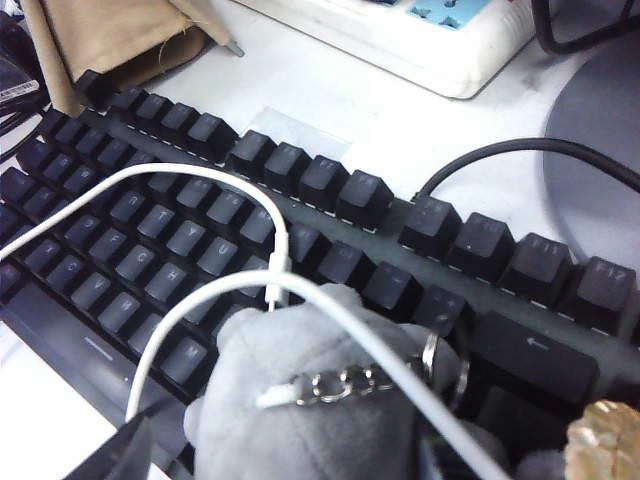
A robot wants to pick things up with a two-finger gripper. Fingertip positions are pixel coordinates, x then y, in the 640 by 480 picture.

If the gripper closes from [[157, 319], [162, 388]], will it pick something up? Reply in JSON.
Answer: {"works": true}

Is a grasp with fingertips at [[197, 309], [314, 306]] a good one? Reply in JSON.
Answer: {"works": false, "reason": "too_narrow"}

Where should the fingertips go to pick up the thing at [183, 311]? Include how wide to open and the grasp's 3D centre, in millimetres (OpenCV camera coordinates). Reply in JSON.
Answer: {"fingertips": [[244, 252], [264, 371]], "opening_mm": 40, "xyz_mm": [-22, 22, 142]}

